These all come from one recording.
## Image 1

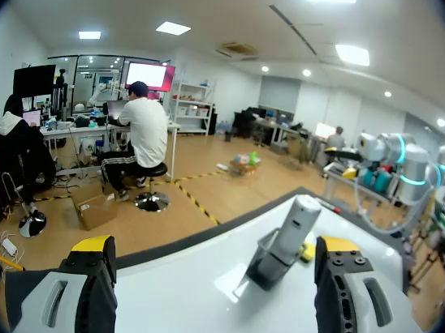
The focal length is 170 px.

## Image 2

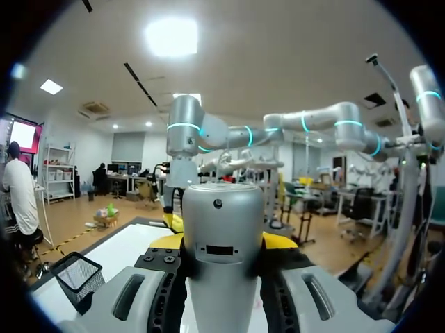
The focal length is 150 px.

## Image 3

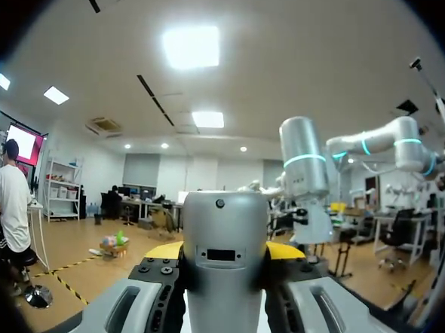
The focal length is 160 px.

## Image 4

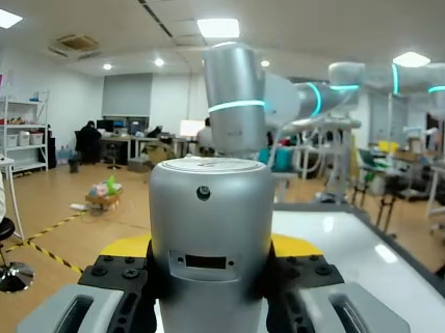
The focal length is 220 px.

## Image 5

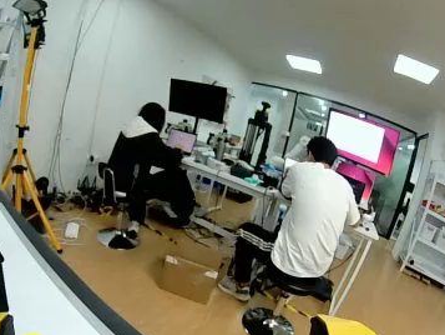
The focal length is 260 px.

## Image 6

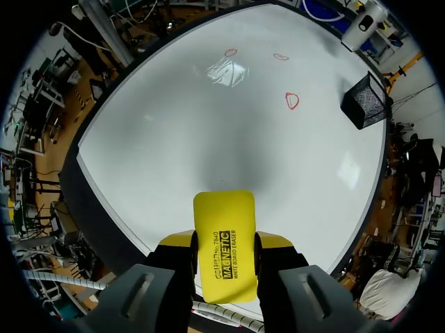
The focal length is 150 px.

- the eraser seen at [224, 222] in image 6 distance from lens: 10 cm.
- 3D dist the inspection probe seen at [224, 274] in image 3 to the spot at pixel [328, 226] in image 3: 27 cm.
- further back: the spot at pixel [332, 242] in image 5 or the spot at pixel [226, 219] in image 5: The spot at pixel [226, 219] in image 5.
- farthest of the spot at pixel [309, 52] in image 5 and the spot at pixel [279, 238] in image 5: The spot at pixel [309, 52] in image 5.
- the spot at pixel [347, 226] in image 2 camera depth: 221 cm.
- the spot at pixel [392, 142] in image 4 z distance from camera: 375 cm.
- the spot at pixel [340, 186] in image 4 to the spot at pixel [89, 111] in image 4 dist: 582 cm.
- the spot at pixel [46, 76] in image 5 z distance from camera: 208 cm.
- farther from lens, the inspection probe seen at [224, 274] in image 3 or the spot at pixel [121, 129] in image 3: The spot at pixel [121, 129] in image 3.
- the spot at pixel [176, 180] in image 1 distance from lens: 225 cm.
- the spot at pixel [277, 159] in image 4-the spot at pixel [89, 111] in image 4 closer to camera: The spot at pixel [277, 159] in image 4.
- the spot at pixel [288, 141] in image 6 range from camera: 21 cm.
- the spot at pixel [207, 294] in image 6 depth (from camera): 8 cm.
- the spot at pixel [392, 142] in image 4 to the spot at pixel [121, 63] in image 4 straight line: 637 cm.
